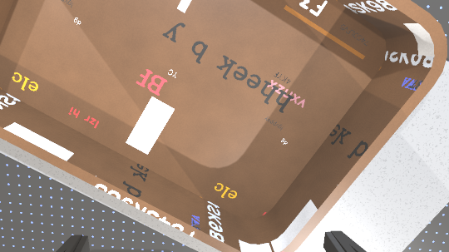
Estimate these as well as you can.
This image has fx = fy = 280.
1. Given the gripper's current pointing direction, how far ahead of the fingertips is the tray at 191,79?
128 millimetres
2. I'm aiming for the spot at 16,232: left or right from here?
left
3. How much do the fingers need to go left or right to get in line with the tray?
left 3 millimetres
